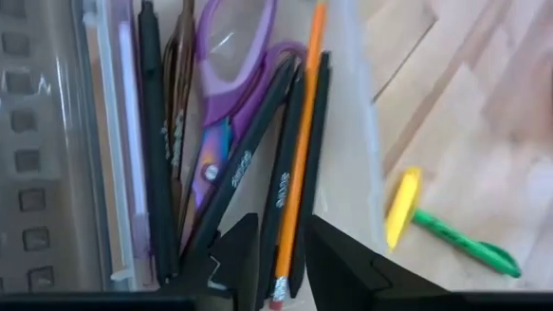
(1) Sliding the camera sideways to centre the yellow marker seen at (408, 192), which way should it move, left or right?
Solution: Right.
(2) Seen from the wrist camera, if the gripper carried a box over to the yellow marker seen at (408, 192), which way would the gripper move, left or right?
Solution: Right.
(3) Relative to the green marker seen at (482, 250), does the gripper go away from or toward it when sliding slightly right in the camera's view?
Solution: Toward.
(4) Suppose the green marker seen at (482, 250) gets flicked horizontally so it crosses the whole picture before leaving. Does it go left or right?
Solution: Left.
